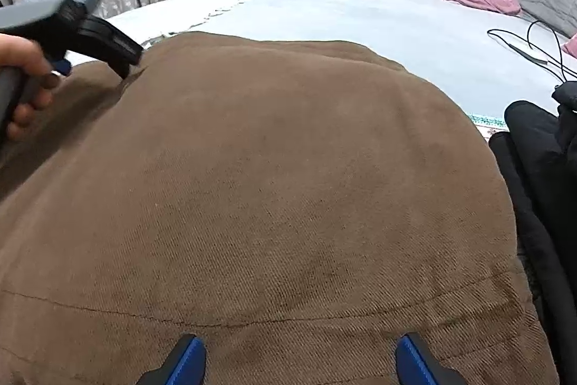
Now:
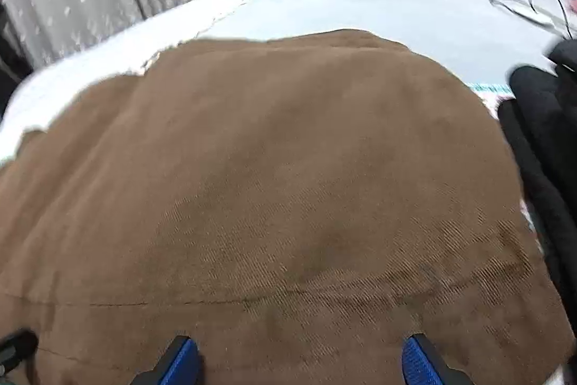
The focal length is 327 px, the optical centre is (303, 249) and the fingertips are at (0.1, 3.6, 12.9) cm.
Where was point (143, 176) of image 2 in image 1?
[121, 168]
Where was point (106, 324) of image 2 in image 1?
[71, 327]
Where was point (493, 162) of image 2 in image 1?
[488, 198]
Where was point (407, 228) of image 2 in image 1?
[397, 259]
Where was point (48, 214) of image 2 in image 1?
[16, 194]
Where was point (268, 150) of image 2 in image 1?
[254, 160]
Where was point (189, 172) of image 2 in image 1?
[171, 173]
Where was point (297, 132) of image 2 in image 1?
[286, 143]
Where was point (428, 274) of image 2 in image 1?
[416, 310]
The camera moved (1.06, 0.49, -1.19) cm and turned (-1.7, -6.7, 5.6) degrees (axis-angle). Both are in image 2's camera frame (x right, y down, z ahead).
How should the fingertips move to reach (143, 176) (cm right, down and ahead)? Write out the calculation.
Match in image 1: (121, 168)
Lens distortion: too large to triangulate
Depth ≈ 17.7 cm
Right of the camera ≈ -9.6 cm
Down from the camera ≈ -4.5 cm
Offset = (right, down, depth) - fingertips = (-9.6, -4.5, 17.7) - (0.1, 3.6, 12.9) = (-9.7, -8.1, 4.8) cm
Between the fingers? no
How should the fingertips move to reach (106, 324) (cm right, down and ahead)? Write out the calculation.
Match in image 1: (71, 327)
Lens distortion: too large to triangulate
Depth ≈ 13.7 cm
Right of the camera ≈ -9.7 cm
Down from the camera ≈ 3.7 cm
Offset = (right, down, depth) - fingertips = (-9.7, 3.7, 13.7) - (0.1, 3.6, 12.9) = (-9.8, 0.1, 0.8) cm
Between the fingers? no
